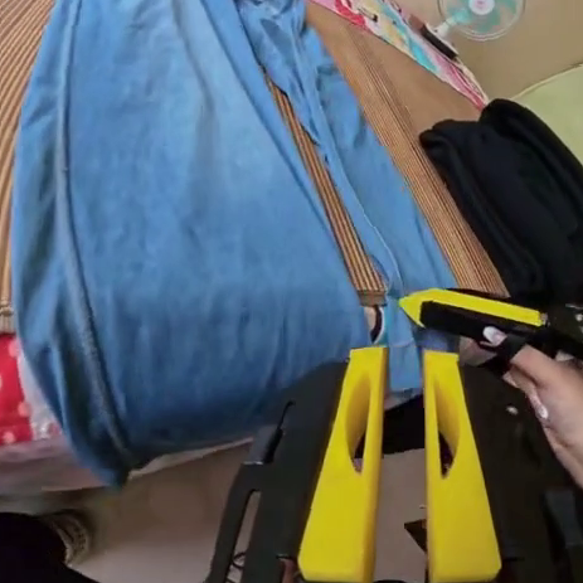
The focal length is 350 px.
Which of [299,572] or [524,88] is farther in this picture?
[524,88]

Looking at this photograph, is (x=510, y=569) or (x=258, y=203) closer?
(x=510, y=569)

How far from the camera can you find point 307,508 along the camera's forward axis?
0.067 m

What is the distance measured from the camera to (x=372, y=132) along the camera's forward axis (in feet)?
1.508

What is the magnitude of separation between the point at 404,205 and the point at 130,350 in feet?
1.064

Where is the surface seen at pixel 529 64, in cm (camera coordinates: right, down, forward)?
(124.0, -143.2, 158.4)

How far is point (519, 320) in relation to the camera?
0.227 meters

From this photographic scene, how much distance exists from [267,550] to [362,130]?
479 mm

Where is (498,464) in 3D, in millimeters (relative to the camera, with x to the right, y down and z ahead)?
(46, 39, 65)

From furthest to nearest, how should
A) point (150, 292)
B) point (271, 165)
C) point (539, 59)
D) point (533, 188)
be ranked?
point (539, 59), point (533, 188), point (271, 165), point (150, 292)

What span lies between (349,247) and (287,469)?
25.9 cm

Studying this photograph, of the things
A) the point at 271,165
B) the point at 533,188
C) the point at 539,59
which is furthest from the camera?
the point at 539,59

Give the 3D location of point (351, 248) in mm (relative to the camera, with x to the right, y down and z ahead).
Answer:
(53, -39, 320)

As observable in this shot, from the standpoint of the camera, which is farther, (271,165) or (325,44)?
(325,44)

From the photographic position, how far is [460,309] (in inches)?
9.95

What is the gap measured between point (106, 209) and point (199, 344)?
0.102m

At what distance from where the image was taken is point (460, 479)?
0.211 feet

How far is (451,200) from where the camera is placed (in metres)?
0.481

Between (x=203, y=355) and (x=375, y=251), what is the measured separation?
7.29 inches

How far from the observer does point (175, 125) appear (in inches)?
11.06

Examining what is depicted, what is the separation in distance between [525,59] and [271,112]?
2.122 metres

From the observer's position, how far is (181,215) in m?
0.243

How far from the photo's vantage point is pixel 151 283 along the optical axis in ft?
0.691
